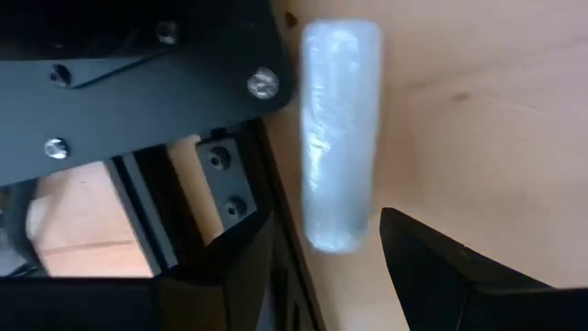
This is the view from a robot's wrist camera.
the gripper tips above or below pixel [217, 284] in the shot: Above.
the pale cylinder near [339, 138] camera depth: 0.110 metres.
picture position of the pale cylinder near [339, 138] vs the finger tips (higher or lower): Higher.
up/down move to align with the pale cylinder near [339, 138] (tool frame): 0.028 metres up.
